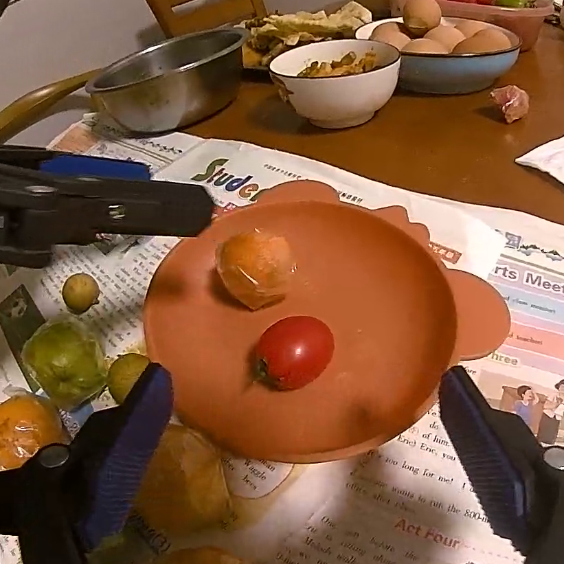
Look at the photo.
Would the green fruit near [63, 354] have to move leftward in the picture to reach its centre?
no
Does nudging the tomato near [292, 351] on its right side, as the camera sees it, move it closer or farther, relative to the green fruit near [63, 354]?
closer
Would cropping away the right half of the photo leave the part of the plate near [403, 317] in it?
no
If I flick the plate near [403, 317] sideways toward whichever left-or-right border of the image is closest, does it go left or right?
right
